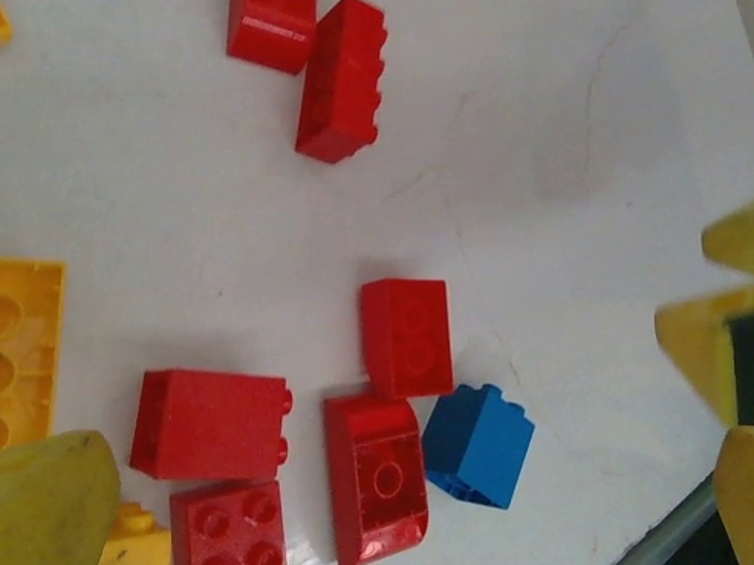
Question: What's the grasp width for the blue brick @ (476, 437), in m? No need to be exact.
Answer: 0.04 meters.

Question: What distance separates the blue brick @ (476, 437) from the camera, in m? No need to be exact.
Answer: 0.24 meters.

